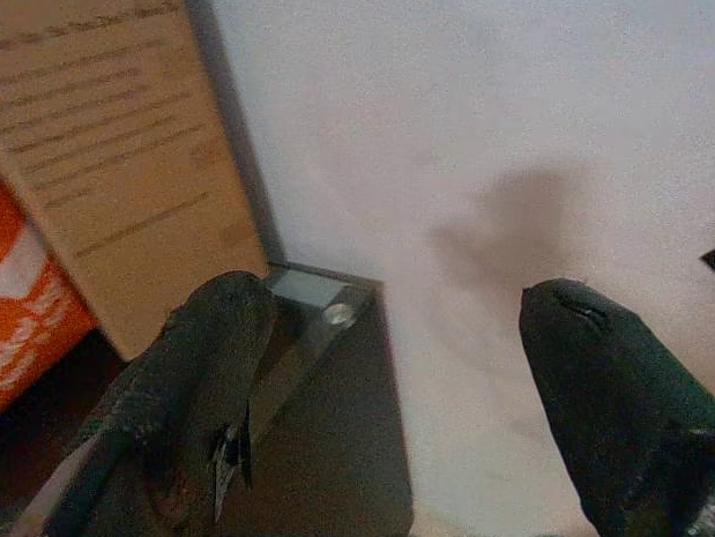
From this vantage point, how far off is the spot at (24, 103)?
Estimated at 33.2 cm.

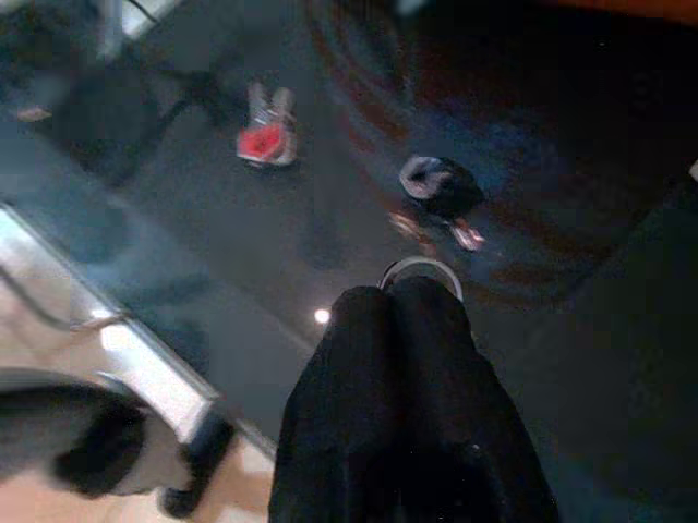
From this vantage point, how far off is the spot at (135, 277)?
Estimated at 18.9 cm.

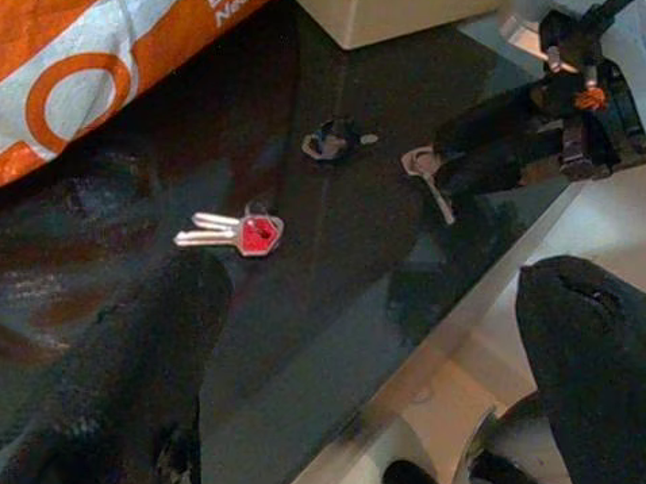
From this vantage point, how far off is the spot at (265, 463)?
Estimated at 23.7 cm.

